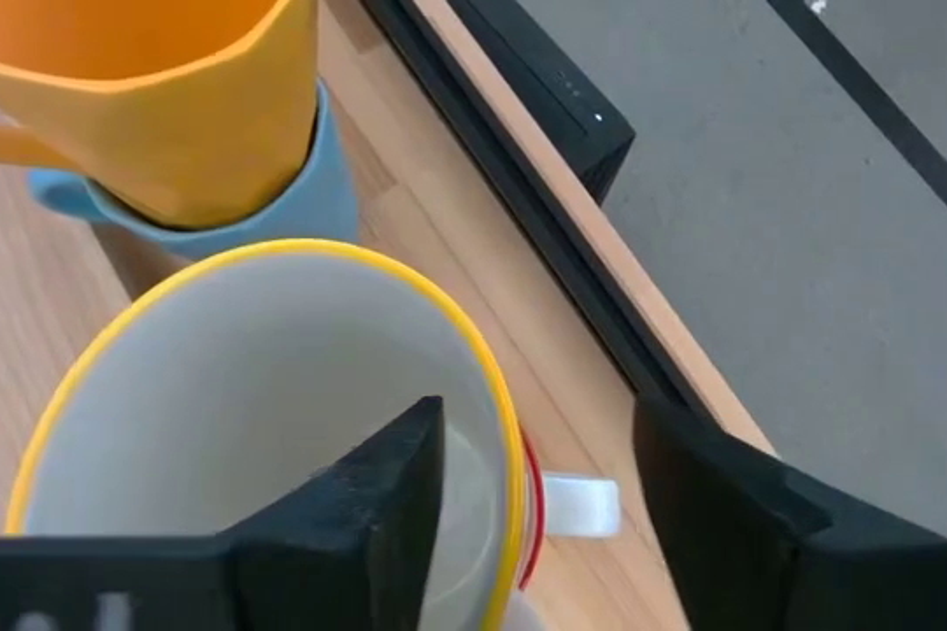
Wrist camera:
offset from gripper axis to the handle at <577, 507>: right: 1.5 centimeters; down: 5.5 centimeters
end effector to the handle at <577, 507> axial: 4.1 centimeters
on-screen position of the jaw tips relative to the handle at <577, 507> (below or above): above
